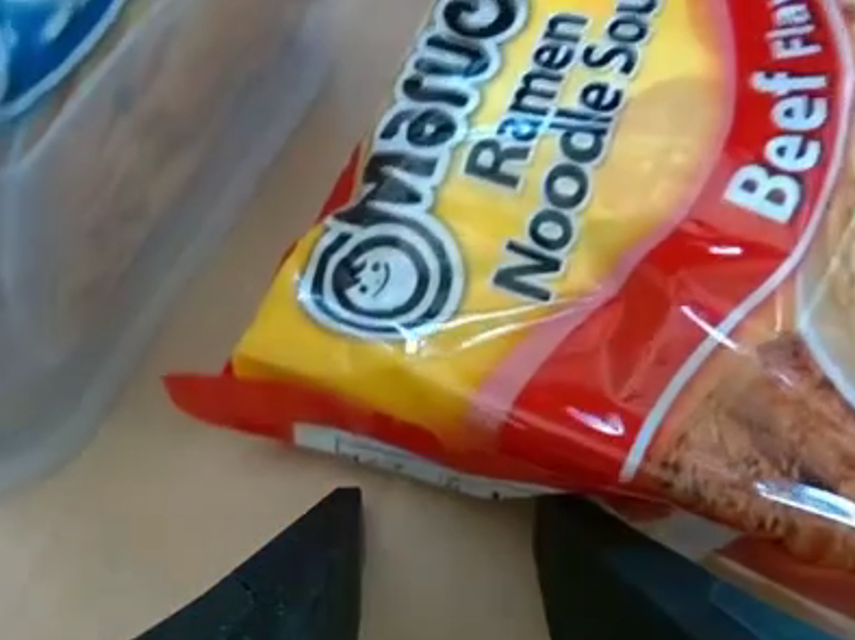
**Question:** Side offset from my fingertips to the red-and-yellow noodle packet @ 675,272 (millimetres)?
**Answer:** 29 millimetres right

